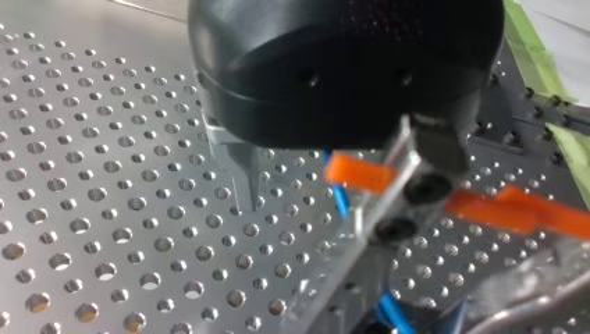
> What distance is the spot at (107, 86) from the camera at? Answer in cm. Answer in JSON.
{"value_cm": 26.8}
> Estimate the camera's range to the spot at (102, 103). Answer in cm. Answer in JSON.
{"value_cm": 25.7}
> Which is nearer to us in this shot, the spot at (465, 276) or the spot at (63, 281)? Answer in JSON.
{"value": "spot at (63, 281)"}
